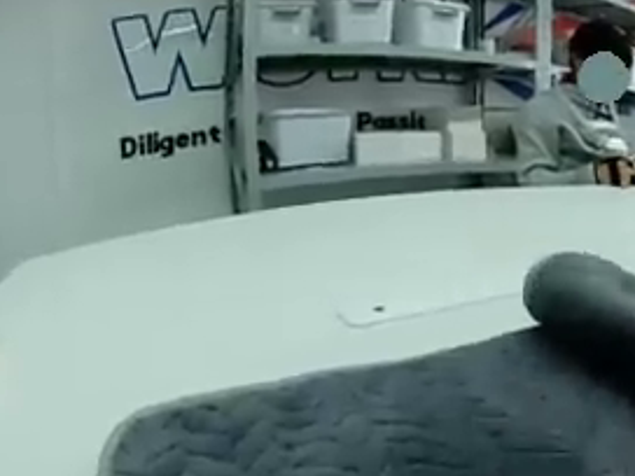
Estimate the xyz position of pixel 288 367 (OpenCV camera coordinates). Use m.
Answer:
(-0.021, 0.087, 0.332)

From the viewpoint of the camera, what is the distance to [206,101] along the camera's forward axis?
2.494 metres

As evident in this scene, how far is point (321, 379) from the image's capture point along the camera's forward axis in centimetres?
27.6

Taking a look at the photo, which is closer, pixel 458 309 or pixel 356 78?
pixel 458 309

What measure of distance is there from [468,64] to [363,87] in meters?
0.609

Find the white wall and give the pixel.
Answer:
[36,45]

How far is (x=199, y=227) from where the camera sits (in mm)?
899

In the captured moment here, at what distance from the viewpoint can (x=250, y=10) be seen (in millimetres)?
1857

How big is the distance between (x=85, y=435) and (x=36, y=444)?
0.038m

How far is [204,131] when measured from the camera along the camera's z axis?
2.517 metres

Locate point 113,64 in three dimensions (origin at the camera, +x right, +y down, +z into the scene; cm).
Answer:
(-107.7, -91.7, 228.9)

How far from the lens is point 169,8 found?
233.3cm

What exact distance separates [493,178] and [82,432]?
303.3 cm

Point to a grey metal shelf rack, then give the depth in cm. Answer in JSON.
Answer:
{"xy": [388, 68], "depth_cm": 277.3}

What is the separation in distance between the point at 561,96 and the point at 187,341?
5.124ft

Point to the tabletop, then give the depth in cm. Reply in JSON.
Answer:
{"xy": [271, 288], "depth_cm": 50.8}

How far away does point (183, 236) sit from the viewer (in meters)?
0.820

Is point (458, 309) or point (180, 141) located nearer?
point (458, 309)

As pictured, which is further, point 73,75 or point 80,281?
point 73,75

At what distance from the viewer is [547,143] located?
149.1 cm
